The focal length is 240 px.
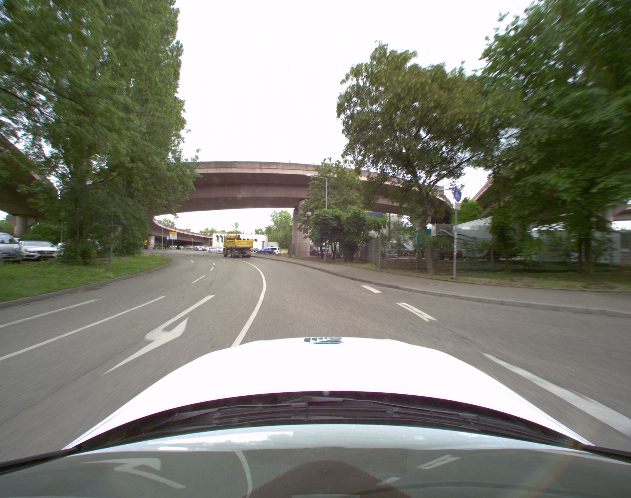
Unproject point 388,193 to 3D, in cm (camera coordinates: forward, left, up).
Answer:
(1812, -529, 406)

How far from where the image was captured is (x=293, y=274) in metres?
13.7

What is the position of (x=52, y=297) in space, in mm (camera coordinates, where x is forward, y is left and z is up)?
(7771, 8810, -1626)

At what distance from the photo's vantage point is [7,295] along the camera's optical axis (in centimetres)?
696

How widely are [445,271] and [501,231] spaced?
409 centimetres

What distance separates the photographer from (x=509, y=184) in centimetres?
1156

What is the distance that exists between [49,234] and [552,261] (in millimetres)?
58585

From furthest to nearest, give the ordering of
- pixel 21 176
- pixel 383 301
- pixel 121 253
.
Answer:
pixel 121 253 > pixel 21 176 > pixel 383 301

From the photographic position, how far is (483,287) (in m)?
8.17

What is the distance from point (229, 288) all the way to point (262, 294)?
2.07 m

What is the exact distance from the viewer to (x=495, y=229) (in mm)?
14899

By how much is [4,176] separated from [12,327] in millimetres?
5166

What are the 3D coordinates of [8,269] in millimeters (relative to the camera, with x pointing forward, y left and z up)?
(11115, 14658, -994)

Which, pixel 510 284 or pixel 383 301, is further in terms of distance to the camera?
pixel 510 284

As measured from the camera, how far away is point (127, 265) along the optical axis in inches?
683

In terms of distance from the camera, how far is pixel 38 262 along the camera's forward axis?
15083mm

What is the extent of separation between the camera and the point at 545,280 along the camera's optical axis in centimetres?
951

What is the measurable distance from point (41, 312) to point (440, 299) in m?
10.5

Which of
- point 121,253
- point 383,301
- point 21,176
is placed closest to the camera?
point 383,301

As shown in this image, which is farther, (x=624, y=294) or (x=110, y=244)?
(x=110, y=244)

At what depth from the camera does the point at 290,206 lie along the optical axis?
41994 millimetres

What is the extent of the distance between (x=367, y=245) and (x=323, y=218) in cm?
606
